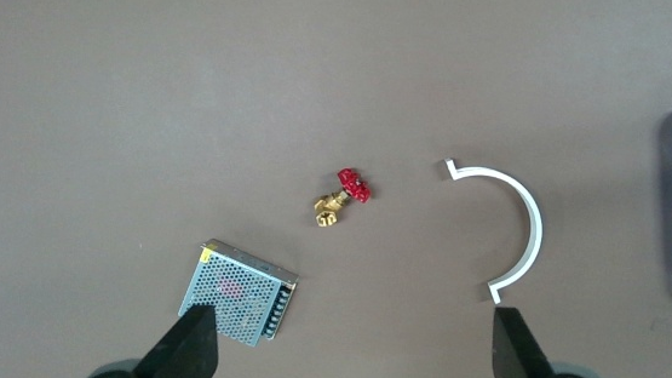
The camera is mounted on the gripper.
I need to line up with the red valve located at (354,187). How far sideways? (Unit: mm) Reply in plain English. Lining my fingers up with the red valve located at (354,187) takes a sideways move of 28 mm left.
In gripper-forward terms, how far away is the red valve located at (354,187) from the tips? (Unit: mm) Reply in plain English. Looking down the gripper's axis, the fingertips are behind the red valve located at (354,187) by 424 mm.
